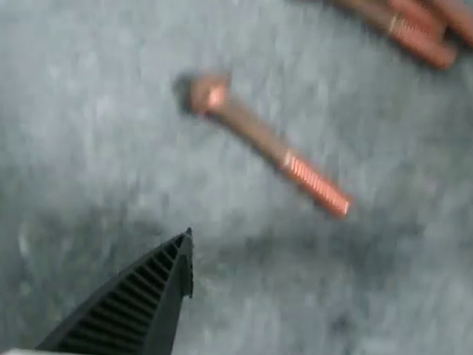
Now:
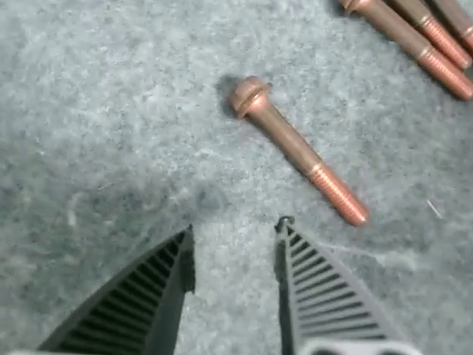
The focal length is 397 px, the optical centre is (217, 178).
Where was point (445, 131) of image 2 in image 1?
[425, 104]
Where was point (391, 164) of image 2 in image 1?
[371, 146]
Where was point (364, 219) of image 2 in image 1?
[348, 207]
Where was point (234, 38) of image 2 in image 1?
[187, 33]
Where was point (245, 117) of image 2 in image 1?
[206, 114]
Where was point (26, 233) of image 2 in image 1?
out of view
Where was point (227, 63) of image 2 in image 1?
[181, 59]
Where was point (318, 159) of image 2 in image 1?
[289, 149]
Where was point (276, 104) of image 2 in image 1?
[239, 97]
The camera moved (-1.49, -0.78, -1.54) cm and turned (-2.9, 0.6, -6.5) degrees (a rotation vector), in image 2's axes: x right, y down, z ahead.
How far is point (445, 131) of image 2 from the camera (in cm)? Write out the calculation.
Match in image 1: (425, 104)
Lens distortion: small
Corrected for the turn = (425, 104) rotated by (2.9, -0.6, 6.5) degrees = (430, 108)
Parallax in y = 108 - 131 = -23 px
Pixels from centre = 108 - 178 = -70 px
Depth = (focal length · move down - pixels from centre · move ahead) / parallax = (397 · (-0.78) - (-70) · (-1.54)) / (-23) = (-309.66 - 107.8) / (-23) = -417.46 / (-23) = 18.2 cm
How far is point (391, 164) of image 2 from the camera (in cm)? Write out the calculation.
Match in image 1: (371, 146)
Lens distortion: small
Corrected for the turn = (371, 146) rotated by (2.9, -0.6, 6.5) degrees = (371, 143)
Parallax in y = 143 - 164 = -21 px
Pixels from centre = 143 - 178 = -35 px
Depth = (focal length · move down - pixels from centre · move ahead) / parallax = (397 · (-0.78) - (-35) · (-1.54)) / (-21) = (-309.66 - 53.9) / (-21) = -363.56 / (-21) = 17.3 cm
